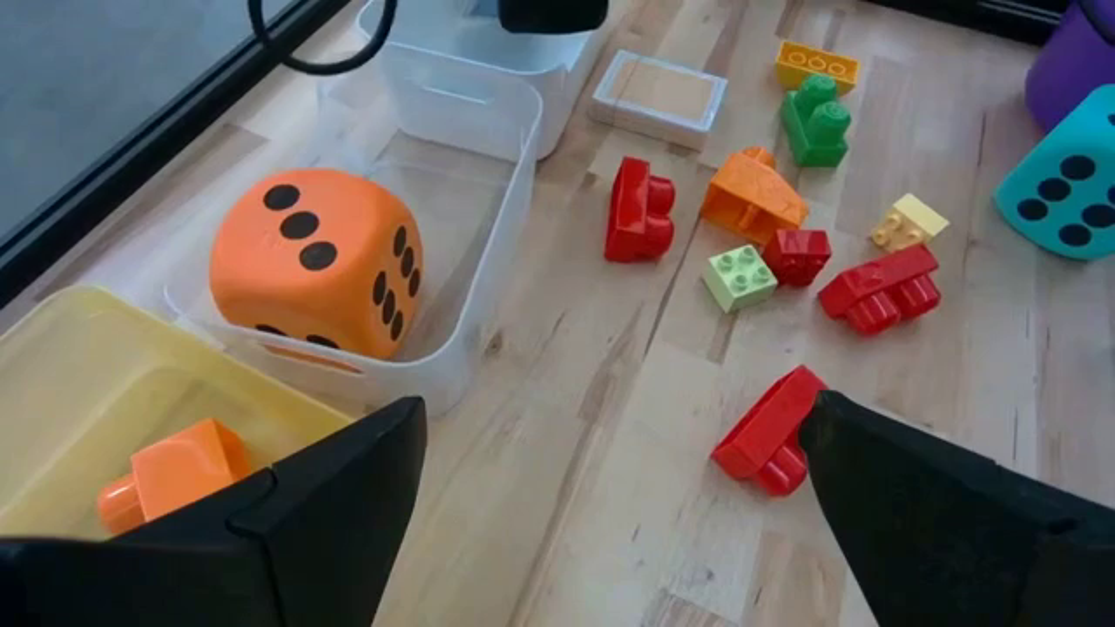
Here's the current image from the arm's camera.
Prompt: If a pan meant to centre the orange block located at column 753, row 206 went the wrong way, which edge of the view would the orange block located at column 753, row 206 drift toward, right or left?
Response: Right.

Prompt: After turning the image 90 degrees counterclockwise, is the orange block located at column 753, row 206 above or below the orange die located at column 316, row 262?
Response: Above.

